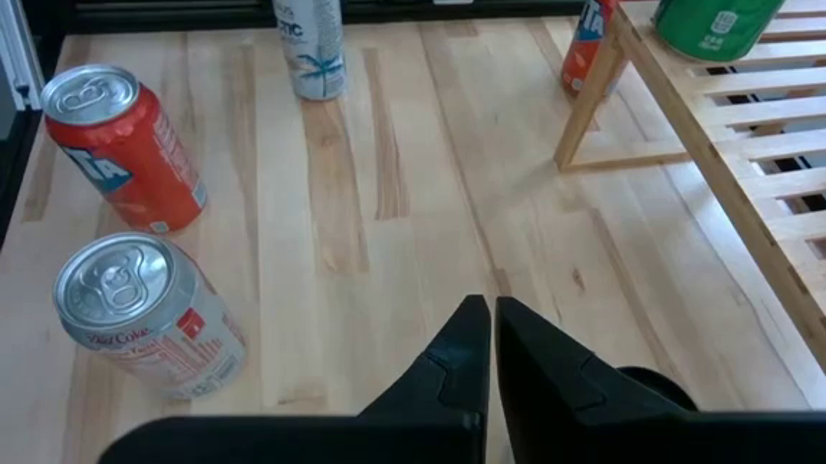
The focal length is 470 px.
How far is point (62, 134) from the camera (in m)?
0.283
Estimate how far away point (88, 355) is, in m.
0.326
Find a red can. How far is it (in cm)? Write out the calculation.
Position in the image: (107, 122)
Opposite edges: (88, 179), (164, 113)
Span in pixels = sqrt((164 - 88)^2 + (179 - 113)^2) = 101 px
True span ≈ 6.7 cm
Distance from the camera = focal length * true span / span in pixels = 470 * 6.7 / 101 = 31.2 cm
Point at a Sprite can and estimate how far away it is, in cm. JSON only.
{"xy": [713, 19], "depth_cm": 28.0}
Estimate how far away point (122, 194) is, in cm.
32.8
